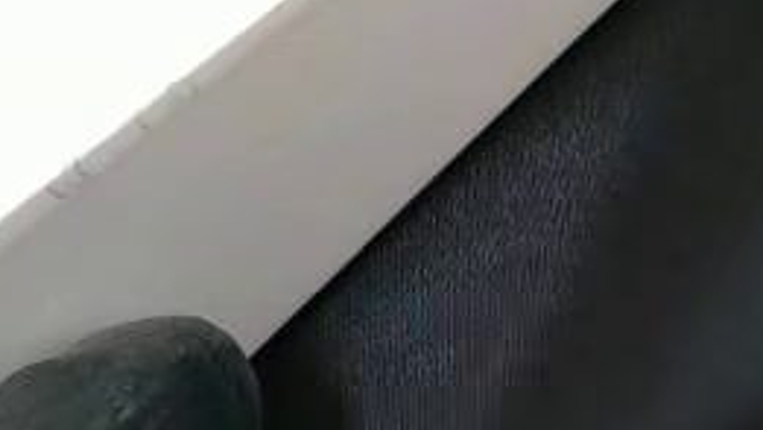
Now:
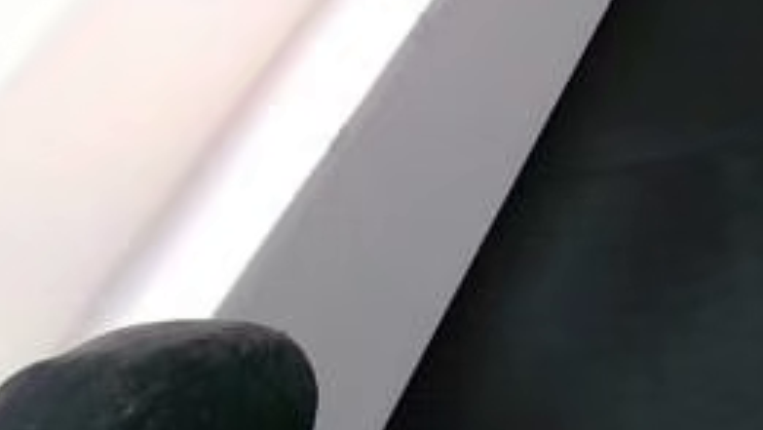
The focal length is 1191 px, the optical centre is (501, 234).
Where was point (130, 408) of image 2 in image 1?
on the gripper
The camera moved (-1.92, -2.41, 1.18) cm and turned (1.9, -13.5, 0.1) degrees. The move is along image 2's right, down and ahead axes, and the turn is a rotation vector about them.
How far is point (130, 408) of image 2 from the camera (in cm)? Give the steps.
Match in image 1: it moves with the camera, so can't triangulate
Depth ~ 7.2 cm
